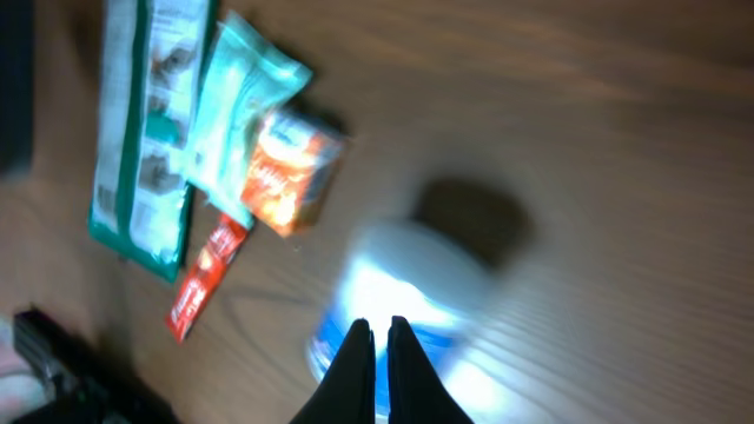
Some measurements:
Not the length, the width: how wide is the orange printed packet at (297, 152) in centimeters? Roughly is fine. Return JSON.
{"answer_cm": 5}

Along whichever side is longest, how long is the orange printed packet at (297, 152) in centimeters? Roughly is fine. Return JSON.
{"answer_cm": 8}

